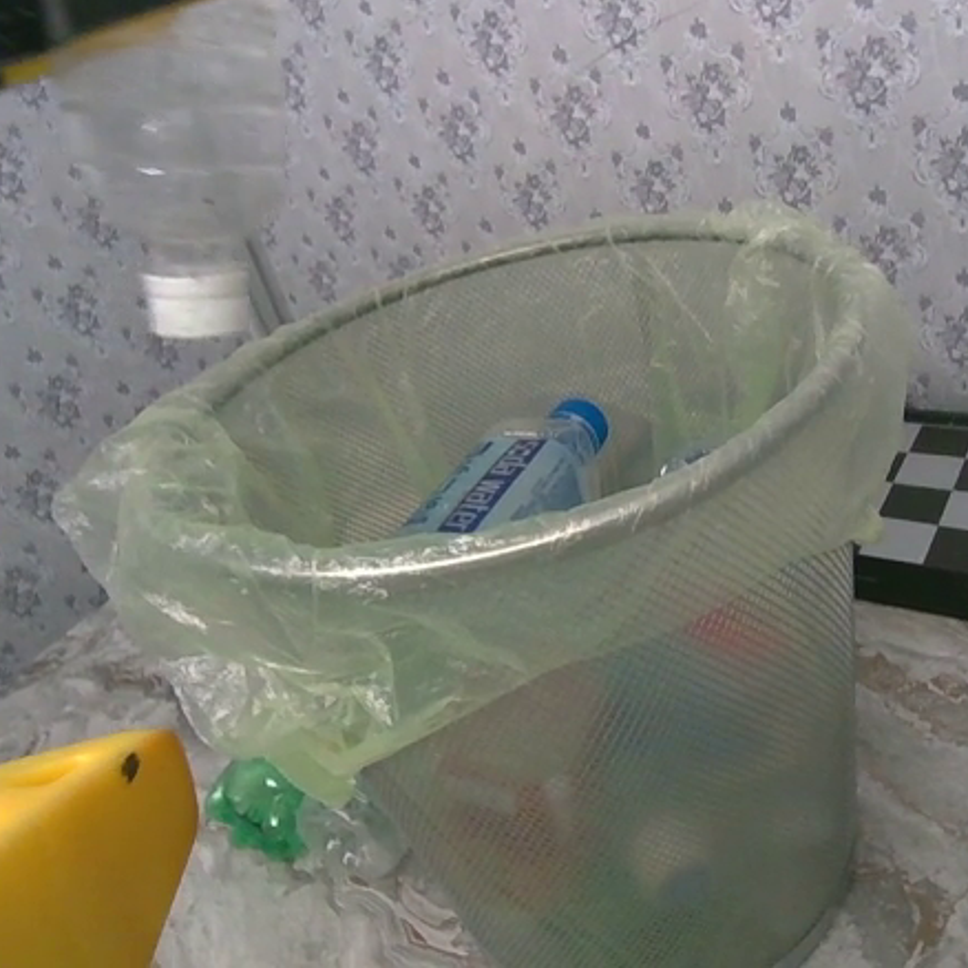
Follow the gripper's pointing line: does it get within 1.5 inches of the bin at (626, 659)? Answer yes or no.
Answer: No.
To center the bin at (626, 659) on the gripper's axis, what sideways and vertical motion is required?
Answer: Right by 0.005 meters, down by 0.092 meters.
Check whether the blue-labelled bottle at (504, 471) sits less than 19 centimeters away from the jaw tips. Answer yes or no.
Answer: No.
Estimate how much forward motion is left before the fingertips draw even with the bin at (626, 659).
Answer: Around 0.128 meters.
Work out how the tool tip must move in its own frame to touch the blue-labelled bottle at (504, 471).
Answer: Left by 0.045 meters, down by 0.104 meters, forward by 0.269 meters.
